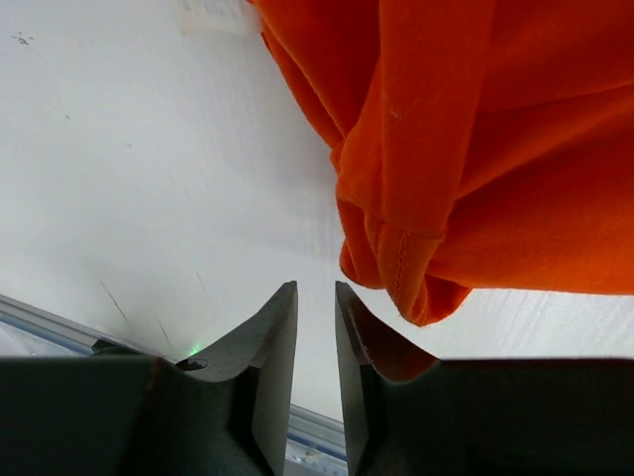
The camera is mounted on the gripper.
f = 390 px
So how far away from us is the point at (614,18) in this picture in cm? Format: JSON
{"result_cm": 8.1}
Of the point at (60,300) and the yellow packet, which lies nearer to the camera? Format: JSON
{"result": null}
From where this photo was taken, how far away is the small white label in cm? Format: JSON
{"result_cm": 11.5}
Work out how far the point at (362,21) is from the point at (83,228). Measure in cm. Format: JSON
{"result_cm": 22.9}
